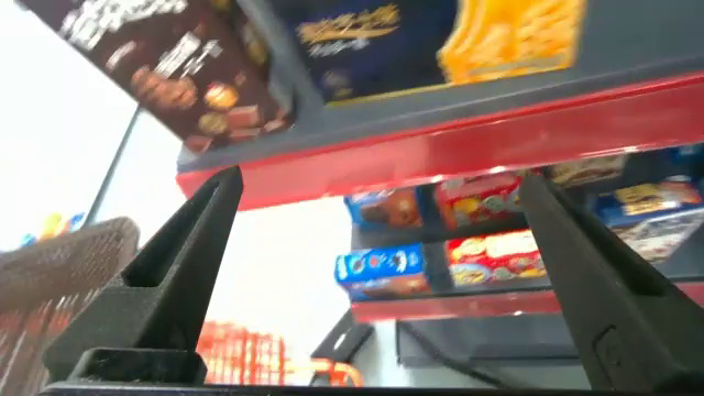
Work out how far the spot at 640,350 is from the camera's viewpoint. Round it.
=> Roughly 3 inches.
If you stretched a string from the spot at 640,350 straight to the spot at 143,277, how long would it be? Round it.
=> Roughly 4 inches.
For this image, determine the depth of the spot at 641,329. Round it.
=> Roughly 3 inches.
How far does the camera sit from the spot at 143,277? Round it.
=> Roughly 3 inches.
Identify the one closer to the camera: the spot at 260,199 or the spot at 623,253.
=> The spot at 623,253.
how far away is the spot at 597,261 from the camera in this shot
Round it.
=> Roughly 3 inches.
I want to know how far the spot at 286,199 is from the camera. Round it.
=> Roughly 10 inches.
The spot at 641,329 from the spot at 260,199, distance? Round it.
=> Roughly 9 inches.
